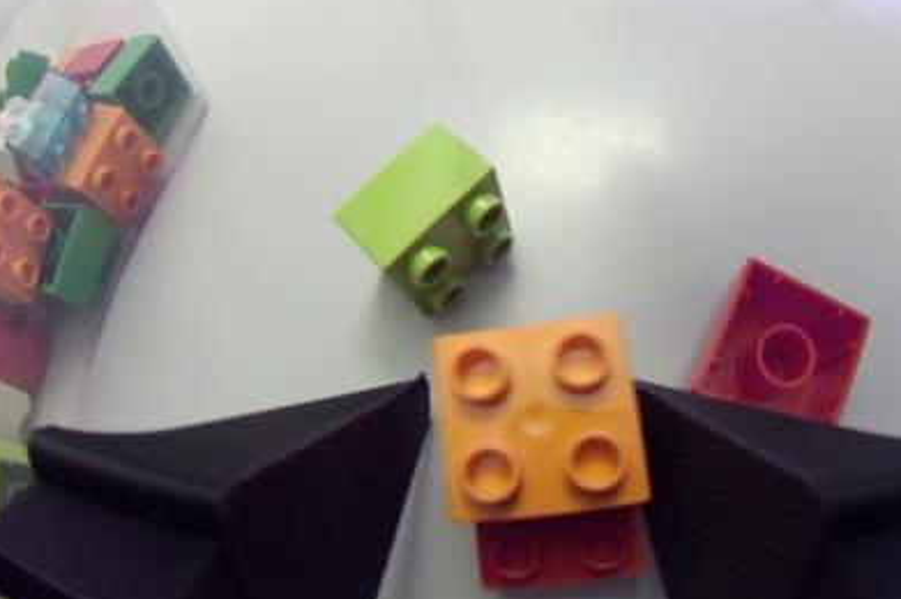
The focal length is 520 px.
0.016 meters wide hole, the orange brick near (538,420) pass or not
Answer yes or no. no
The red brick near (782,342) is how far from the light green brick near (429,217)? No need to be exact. 0.08 meters
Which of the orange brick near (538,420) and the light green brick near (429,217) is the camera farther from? the light green brick
